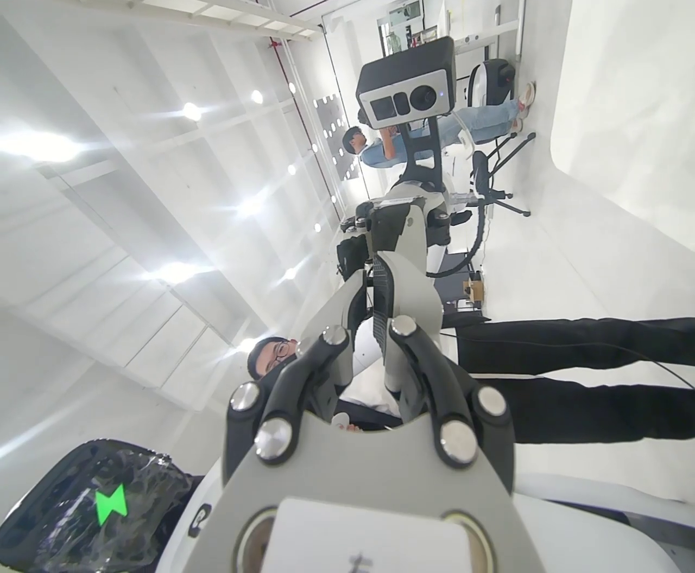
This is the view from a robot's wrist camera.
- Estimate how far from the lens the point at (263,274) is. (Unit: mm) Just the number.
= 5452
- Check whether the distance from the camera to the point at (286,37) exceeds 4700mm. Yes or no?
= yes
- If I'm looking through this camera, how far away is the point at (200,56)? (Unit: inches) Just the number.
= 180.5
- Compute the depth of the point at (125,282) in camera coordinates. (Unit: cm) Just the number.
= 360.3
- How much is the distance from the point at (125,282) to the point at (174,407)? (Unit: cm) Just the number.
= 217.8
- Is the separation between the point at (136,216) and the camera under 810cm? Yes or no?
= yes
